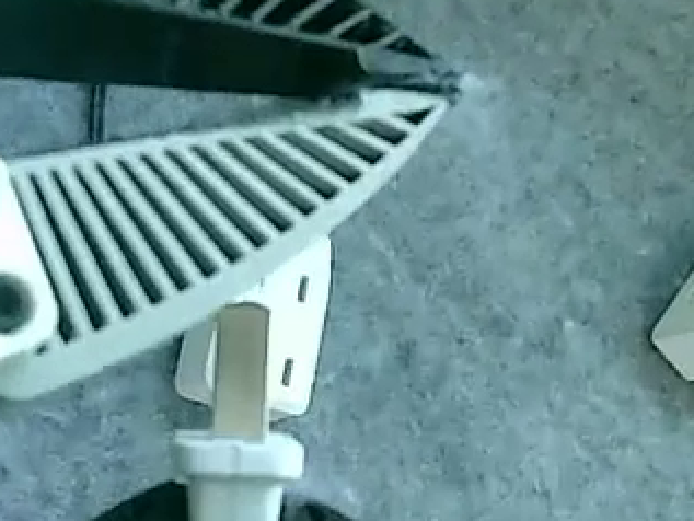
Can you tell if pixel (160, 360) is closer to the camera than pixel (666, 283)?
yes
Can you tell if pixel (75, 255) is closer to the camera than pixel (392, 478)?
yes
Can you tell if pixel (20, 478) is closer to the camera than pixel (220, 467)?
no
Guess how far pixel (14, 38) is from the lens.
The camera is 10 cm from pixel (14, 38).
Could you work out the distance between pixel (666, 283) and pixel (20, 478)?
approx 19 cm
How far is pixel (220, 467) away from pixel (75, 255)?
Around 4 cm, point to point.
